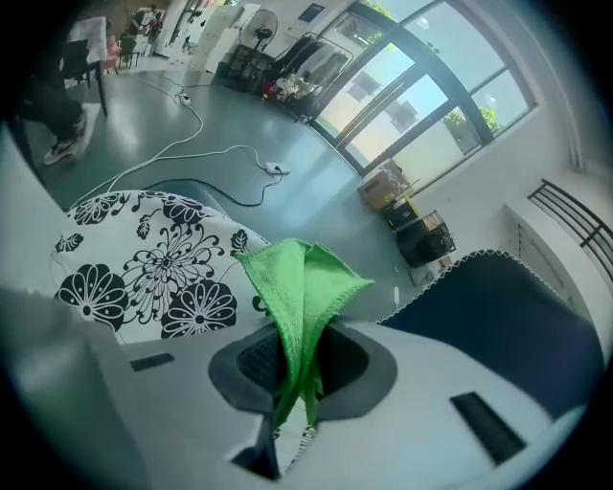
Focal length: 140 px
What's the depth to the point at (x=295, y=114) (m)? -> About 2.042 m.
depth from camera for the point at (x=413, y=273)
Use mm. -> About 1996 mm.
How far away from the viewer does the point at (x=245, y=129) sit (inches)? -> About 41.2 in.
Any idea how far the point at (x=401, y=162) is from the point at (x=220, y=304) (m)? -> About 3.139 m.
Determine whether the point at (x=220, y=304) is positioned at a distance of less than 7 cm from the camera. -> No.
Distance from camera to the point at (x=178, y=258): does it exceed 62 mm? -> Yes.
